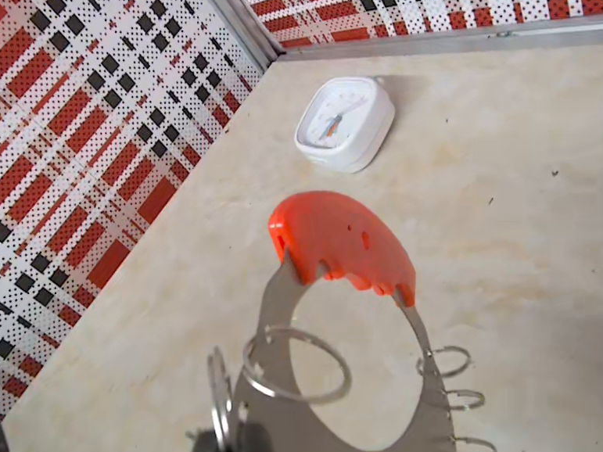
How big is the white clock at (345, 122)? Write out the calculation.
Physical size ≈ 9.6 cm
Edges: (324, 166), (368, 77)
Apparent size = √((368 - 324)² + (166 - 77)²) = 99 px
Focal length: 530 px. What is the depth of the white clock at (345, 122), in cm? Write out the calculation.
Depth = focal length · physical size / apparent size = 530 · 9.6 / 99 = 51.4 cm
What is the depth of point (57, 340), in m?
0.753
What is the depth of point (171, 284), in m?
0.613
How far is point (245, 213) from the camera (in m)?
0.612
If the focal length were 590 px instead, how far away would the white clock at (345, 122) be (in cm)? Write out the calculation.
Depth = focal length · physical size / apparent size = 590 · 9.6 / 99 = 57.2 cm
